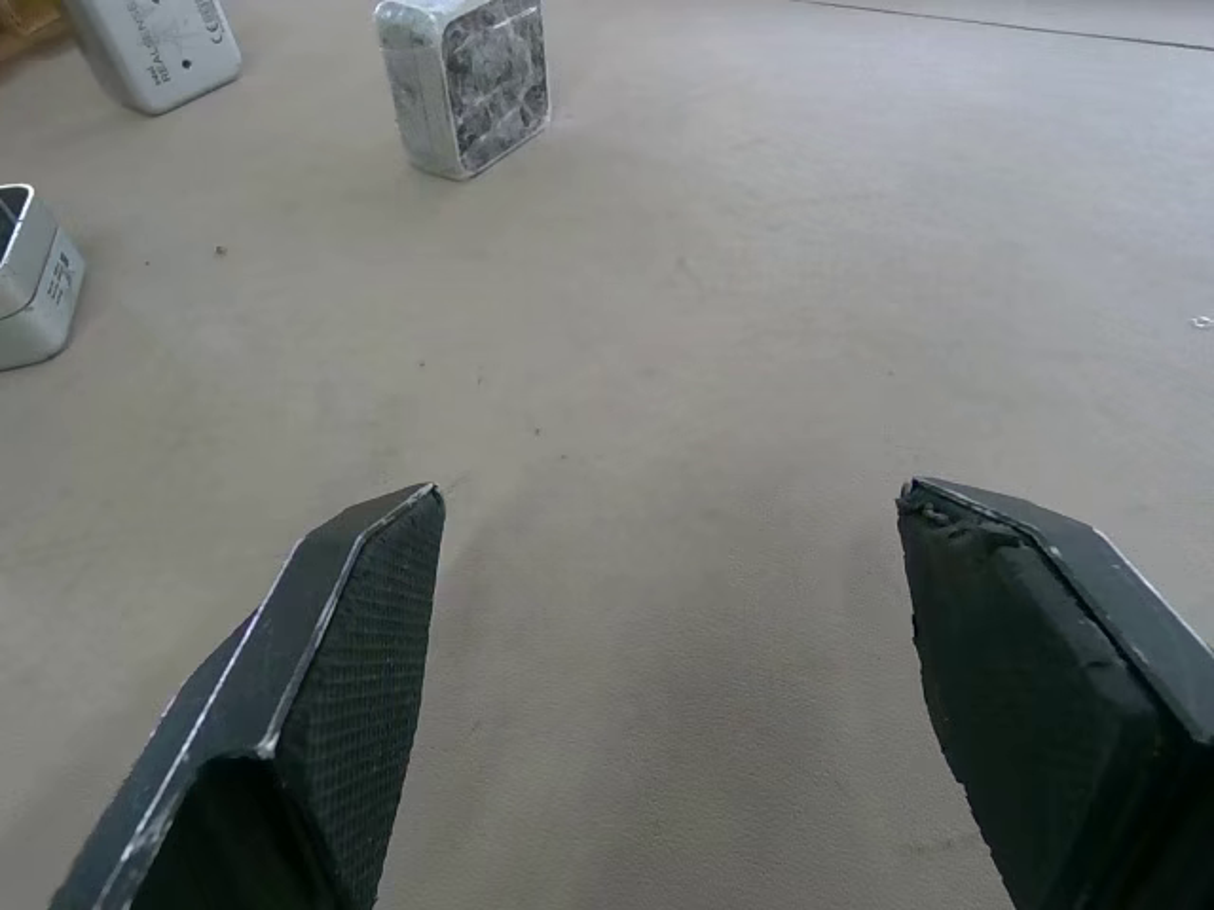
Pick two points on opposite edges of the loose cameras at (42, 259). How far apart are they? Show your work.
Actual size ≈ 4.1 cm
Opposite edges: (42, 201), (42, 361)
Size in pixels = 361 − 201 = 160 px
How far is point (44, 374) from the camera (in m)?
0.176
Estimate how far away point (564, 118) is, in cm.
23.7
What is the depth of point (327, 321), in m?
0.179
